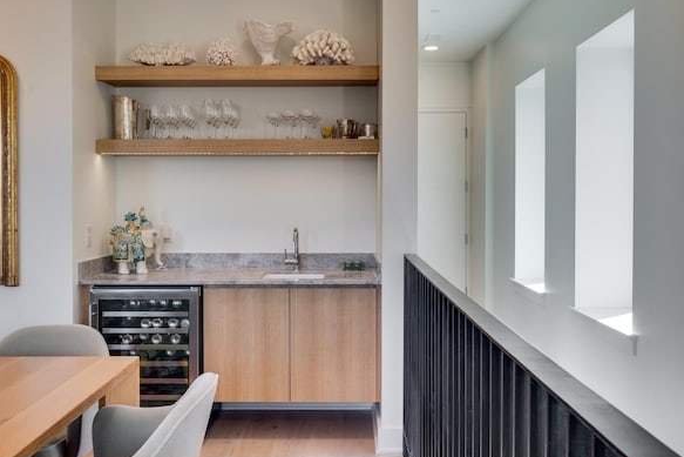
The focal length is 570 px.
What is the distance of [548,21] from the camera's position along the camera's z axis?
12.7 ft

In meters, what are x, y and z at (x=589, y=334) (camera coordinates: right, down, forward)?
(1.42, 0.61, 3.29)

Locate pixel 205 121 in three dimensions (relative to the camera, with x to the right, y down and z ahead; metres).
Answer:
(-0.83, -0.65, 3.45)

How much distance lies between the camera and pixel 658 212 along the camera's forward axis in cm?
252

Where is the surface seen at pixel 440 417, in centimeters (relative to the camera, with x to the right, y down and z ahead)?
(30, 57, 173)

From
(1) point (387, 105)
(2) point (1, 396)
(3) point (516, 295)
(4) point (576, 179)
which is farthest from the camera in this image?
(3) point (516, 295)

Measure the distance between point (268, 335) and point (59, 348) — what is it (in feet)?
3.86

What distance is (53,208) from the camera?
2.96 m

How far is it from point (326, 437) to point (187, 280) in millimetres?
1122

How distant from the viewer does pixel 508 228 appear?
481cm

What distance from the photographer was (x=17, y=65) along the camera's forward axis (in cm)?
296

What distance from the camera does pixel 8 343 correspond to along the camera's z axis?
208 centimetres

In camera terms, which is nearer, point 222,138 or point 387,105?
point 387,105

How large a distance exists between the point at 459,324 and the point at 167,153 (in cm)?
232

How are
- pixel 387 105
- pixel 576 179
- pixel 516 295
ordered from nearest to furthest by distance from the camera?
1. pixel 387 105
2. pixel 576 179
3. pixel 516 295

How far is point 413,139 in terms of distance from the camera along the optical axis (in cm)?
291

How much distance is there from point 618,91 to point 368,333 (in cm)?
207

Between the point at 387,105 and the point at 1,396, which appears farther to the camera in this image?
the point at 387,105

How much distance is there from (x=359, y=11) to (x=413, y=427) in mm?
2427

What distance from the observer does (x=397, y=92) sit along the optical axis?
2900 mm

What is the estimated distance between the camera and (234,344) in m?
3.06

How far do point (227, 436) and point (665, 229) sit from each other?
93.4 inches

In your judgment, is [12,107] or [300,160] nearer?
[12,107]
